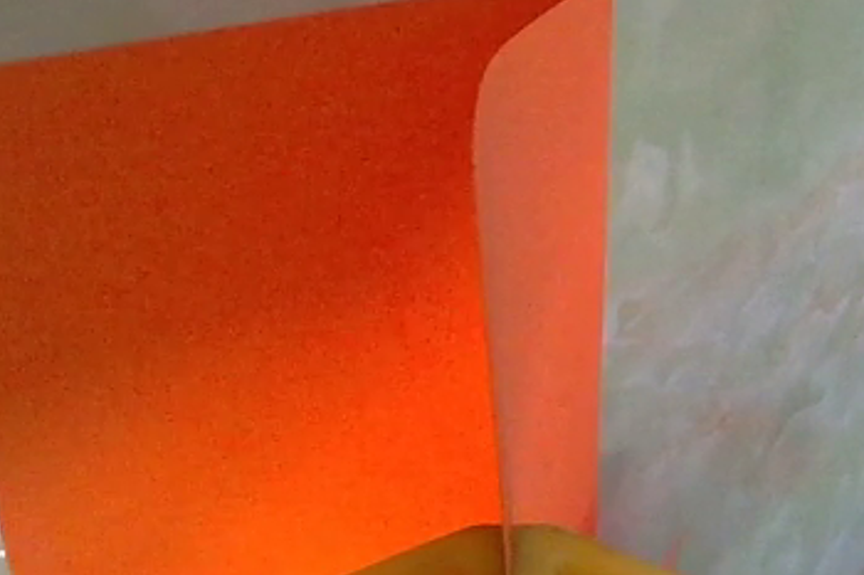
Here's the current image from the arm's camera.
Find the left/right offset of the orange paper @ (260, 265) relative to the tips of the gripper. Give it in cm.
left: 3.0
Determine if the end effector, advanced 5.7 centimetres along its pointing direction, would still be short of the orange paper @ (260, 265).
No.
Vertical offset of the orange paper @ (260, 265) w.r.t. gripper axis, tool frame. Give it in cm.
up: 1.2
